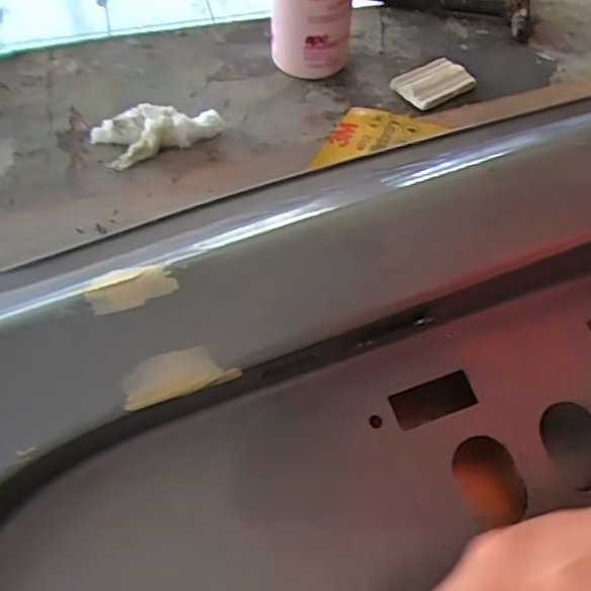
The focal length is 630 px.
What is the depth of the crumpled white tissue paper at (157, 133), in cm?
57.6
